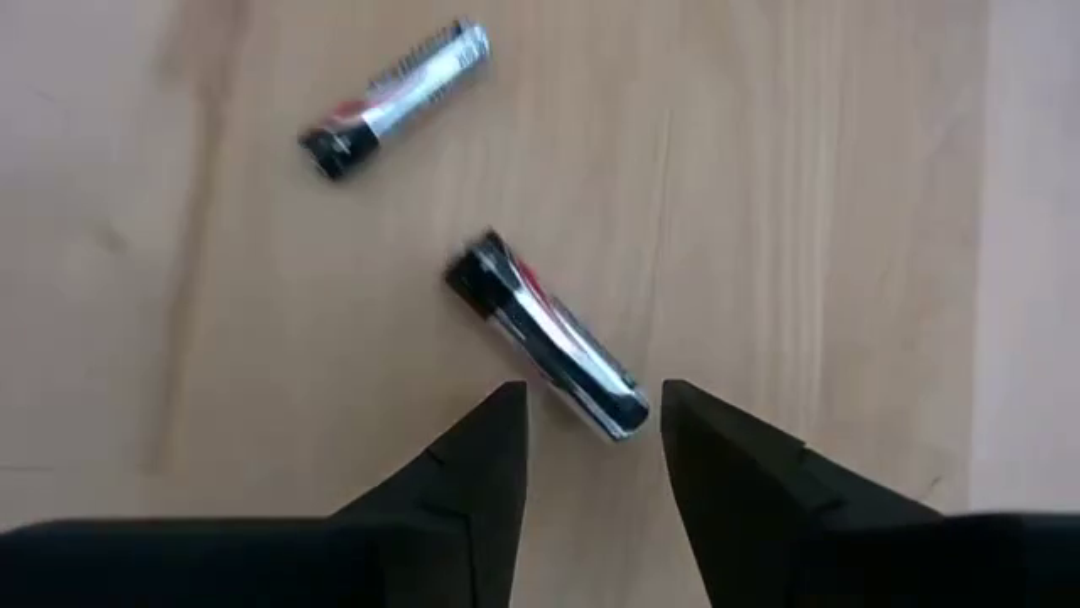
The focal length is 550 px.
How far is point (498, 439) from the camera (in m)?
0.078
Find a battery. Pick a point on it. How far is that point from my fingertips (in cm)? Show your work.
Where the fingertips would meet: at (596, 400), depth ~ 10.9 cm
Battery: at (414, 83), depth ~ 11.4 cm
Ahead = object depth - fingertip depth = 11.4 - 10.9 = 0.5 cm
Right of the fingertips ~ -3.8 cm
Down from the fingertips ~ -6.5 cm
Distance = sqrt(ahead**2 + right**2 + down**2) = sqrt(0.5**2 + (-3.8)**2 + (-6.5)**2) = 7.5 cm
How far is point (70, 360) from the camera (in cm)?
9.9
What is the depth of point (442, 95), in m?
0.118
